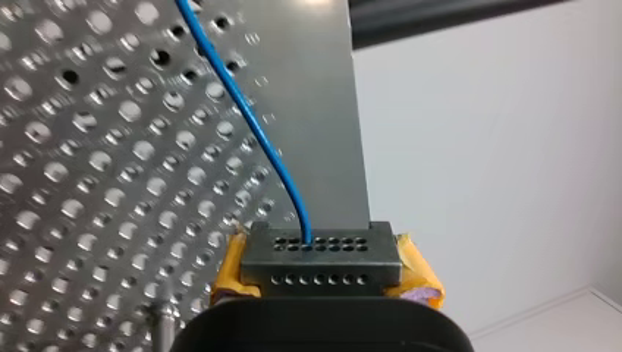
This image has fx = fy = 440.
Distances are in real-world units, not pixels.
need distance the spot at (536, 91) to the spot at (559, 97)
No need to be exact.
80 millimeters.
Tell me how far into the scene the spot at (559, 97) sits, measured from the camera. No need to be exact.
1082 millimeters.
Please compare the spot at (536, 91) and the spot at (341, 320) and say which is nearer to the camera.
The spot at (341, 320).
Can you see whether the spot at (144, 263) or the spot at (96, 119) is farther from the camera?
The spot at (144, 263).
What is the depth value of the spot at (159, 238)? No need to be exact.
236 millimeters.
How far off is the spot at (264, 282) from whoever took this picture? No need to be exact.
113 millimeters.
